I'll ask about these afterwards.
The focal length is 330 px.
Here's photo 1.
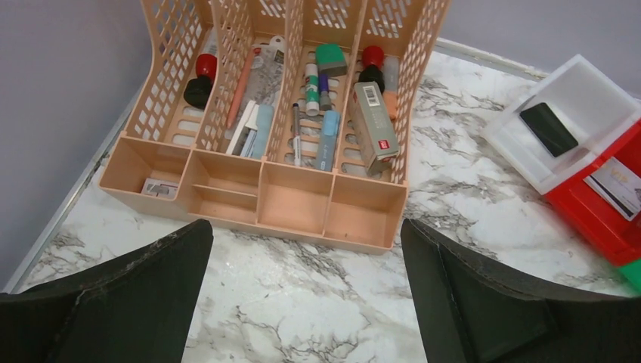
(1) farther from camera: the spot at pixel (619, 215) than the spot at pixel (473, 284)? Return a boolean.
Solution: true
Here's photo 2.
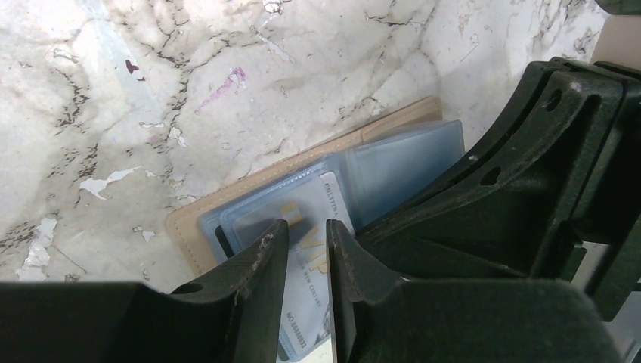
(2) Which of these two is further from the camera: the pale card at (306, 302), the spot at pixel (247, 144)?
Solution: the pale card at (306, 302)
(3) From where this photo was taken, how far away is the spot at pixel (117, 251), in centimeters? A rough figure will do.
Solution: 13 centimeters
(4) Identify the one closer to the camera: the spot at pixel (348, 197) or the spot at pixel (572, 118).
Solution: the spot at pixel (572, 118)
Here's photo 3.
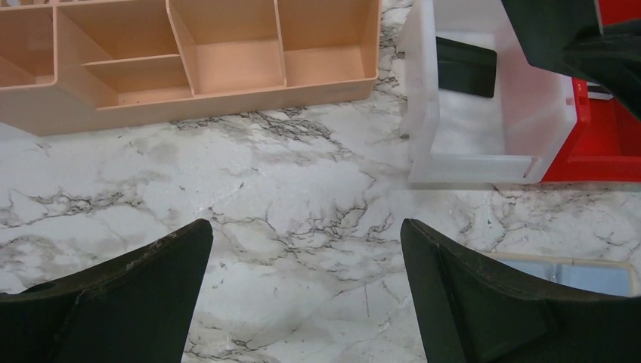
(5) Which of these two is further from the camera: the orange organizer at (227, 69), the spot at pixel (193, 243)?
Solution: the orange organizer at (227, 69)
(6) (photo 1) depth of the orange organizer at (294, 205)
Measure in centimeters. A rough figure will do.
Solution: 41 centimeters
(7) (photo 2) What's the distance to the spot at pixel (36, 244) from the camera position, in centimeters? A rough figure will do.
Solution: 12 centimeters
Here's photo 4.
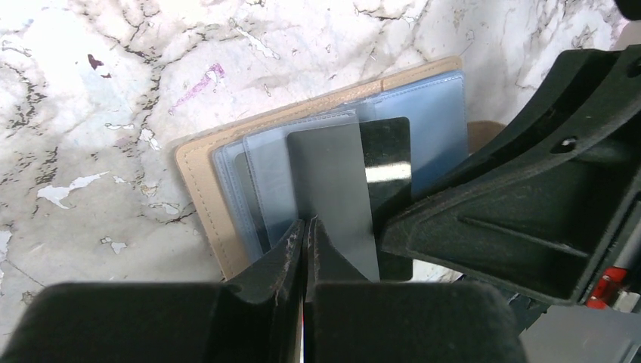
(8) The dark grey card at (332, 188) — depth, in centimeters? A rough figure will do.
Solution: 15 centimeters
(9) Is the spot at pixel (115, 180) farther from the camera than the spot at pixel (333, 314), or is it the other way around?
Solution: the spot at pixel (115, 180)
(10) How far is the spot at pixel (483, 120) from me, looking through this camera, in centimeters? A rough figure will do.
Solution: 20 centimeters
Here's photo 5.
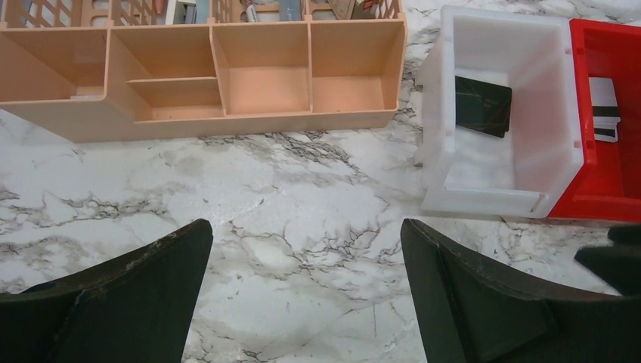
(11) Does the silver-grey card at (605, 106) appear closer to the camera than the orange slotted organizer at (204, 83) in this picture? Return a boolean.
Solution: false
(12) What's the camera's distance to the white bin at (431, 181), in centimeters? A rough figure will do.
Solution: 29 centimeters
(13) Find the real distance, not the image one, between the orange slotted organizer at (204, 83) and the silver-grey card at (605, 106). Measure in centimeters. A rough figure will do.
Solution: 43 centimeters
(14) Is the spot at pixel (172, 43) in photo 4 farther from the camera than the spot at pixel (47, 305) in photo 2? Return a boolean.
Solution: true
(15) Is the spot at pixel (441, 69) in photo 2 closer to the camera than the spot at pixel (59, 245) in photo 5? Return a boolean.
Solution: true
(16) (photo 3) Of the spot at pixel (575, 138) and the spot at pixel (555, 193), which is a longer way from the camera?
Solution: the spot at pixel (555, 193)
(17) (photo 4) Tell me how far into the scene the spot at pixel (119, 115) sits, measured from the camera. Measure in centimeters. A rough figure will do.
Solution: 11 centimeters
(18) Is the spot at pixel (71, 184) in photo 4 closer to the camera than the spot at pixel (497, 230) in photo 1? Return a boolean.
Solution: true
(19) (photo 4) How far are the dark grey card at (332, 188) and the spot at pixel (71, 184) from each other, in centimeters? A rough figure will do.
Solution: 10 centimeters
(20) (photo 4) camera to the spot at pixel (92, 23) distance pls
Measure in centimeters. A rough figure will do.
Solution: 10 centimeters
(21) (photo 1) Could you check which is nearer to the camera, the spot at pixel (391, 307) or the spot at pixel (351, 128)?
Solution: the spot at pixel (391, 307)
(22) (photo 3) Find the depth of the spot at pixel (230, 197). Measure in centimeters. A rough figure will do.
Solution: 31 centimeters
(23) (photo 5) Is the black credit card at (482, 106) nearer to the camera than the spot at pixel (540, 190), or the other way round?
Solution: the spot at pixel (540, 190)
